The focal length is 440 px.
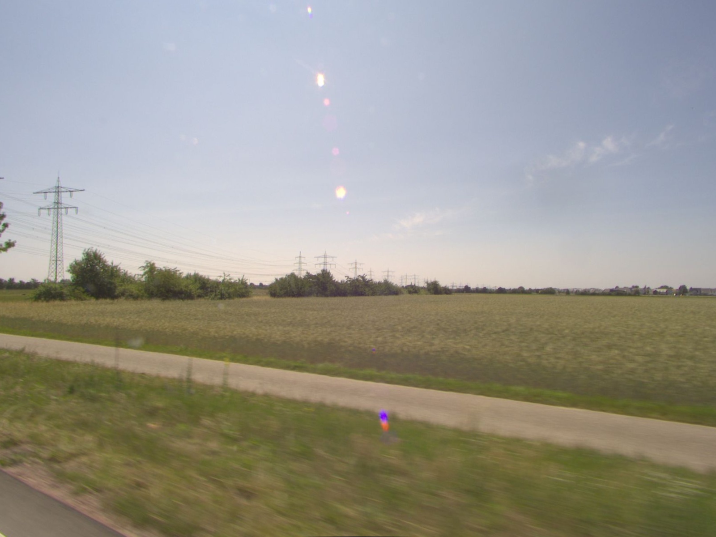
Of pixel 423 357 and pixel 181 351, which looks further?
pixel 181 351

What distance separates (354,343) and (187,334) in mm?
8615

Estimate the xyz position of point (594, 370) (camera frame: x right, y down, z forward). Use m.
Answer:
(5.50, 2.28, 10.21)

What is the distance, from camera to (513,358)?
37.8ft

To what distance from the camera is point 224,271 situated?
6332 cm

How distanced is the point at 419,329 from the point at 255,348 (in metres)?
6.49

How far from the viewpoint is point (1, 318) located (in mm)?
28220

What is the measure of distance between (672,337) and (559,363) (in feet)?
24.7

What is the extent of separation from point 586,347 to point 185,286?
5036 cm

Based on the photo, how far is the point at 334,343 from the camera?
15.5 metres

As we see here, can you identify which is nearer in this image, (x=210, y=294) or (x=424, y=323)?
(x=424, y=323)

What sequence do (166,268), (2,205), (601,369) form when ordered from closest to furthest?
(601,369), (2,205), (166,268)

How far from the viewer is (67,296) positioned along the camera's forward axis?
142ft

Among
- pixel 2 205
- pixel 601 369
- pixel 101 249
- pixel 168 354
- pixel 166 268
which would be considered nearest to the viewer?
pixel 601 369

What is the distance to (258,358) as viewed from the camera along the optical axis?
15.0m

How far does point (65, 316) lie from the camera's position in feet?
79.7

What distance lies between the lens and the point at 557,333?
54.6 feet

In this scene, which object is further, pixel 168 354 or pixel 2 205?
pixel 2 205

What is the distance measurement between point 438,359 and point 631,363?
4.77 m

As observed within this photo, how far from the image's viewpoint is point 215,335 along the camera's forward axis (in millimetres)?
17238

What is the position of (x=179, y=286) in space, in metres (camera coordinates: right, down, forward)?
(-21.87, 2.14, 53.65)

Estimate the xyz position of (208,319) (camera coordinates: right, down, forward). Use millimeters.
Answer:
(-7352, 2413, 21470)

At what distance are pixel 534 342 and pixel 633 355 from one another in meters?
2.95
